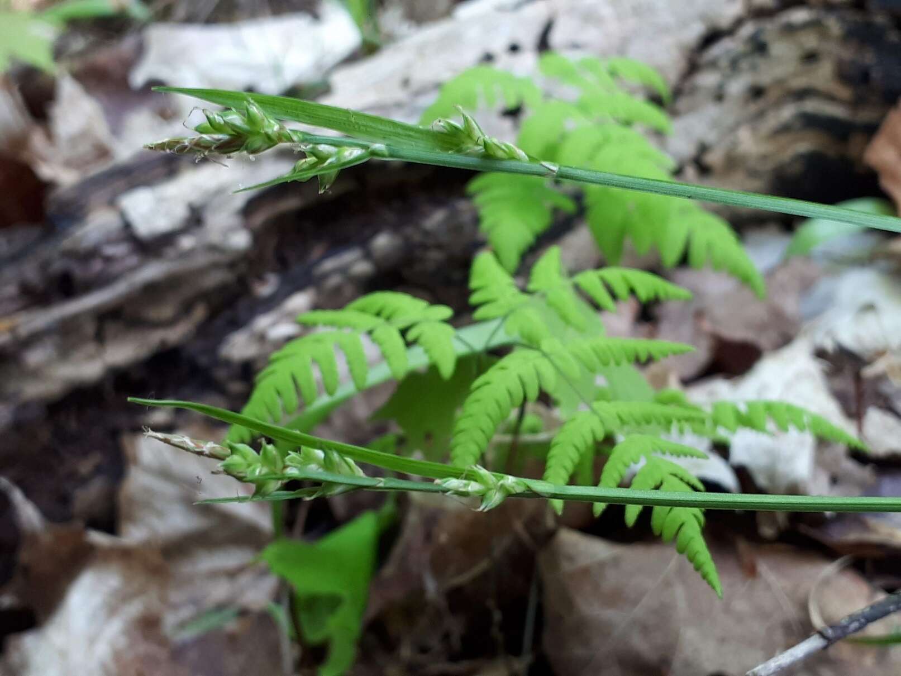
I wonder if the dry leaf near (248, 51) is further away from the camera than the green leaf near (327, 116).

Yes.

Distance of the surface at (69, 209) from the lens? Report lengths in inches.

The surface at (69, 209) sits about 7.6 in away.

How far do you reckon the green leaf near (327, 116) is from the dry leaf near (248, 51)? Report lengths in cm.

About 24.2 cm, straight-line.

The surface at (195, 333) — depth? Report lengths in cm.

Roughly 19.1 cm from the viewpoint.

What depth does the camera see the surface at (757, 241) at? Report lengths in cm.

About 22.5 cm.

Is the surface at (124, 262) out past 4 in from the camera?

Yes.

